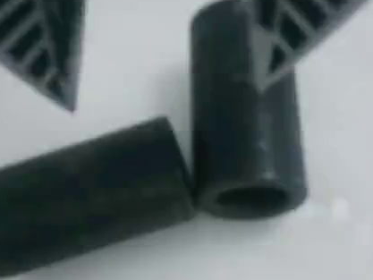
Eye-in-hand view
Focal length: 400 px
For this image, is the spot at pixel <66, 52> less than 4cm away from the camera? No.
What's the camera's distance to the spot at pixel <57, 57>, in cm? Somewhere near 8.8cm.
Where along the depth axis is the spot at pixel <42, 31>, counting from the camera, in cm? The camera is 8.0cm from the spot at pixel <42, 31>.
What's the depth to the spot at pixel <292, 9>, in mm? About 77mm.
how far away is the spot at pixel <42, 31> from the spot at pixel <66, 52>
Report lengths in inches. Somewhere around 0.4in.
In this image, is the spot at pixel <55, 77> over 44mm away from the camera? Yes.
